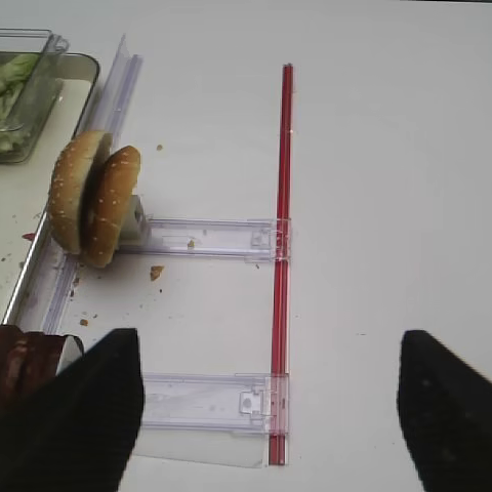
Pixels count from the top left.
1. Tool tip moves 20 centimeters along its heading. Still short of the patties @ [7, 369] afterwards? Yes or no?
No.
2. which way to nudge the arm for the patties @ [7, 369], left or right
Left, no doubt.
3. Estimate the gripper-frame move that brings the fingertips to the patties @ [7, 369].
The gripper should go 14.7 centimeters to the left, 10.2 centimeters down and 13.6 centimeters forward.
